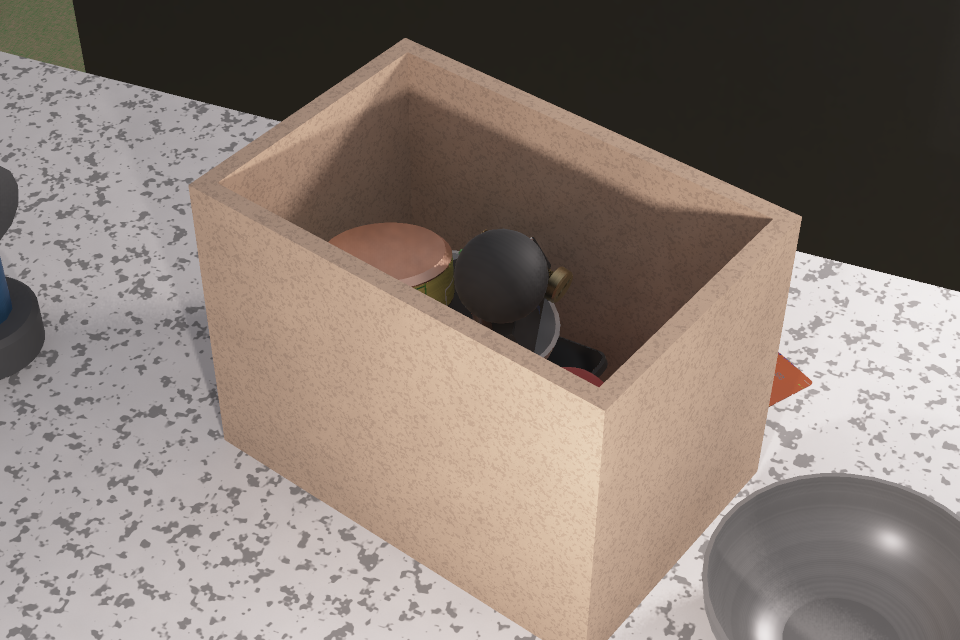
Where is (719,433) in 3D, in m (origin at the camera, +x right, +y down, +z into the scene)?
(0.146, 0.069, 1.027)

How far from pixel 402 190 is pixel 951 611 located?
1.497 feet

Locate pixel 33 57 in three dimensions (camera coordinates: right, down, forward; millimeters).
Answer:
(-759, -446, 2862)

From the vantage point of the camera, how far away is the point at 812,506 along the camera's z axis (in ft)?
3.455

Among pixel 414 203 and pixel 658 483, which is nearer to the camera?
pixel 658 483

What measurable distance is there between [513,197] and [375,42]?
72.3 cm

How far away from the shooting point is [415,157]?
1.154m

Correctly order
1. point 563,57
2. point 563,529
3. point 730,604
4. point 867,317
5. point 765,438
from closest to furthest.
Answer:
point 563,529 → point 730,604 → point 765,438 → point 867,317 → point 563,57

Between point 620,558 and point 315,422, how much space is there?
0.698 ft

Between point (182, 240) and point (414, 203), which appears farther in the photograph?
point (182, 240)

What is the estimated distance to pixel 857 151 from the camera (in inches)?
64.86

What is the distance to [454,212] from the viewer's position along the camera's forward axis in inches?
45.67

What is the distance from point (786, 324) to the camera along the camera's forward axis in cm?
123.3

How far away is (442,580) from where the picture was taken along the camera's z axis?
1057mm

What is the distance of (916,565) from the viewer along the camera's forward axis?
1041 millimetres

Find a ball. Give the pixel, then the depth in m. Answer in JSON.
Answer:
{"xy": [501, 276], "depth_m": 0.982}

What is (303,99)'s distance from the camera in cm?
188.1

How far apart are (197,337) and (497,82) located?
1.008 ft
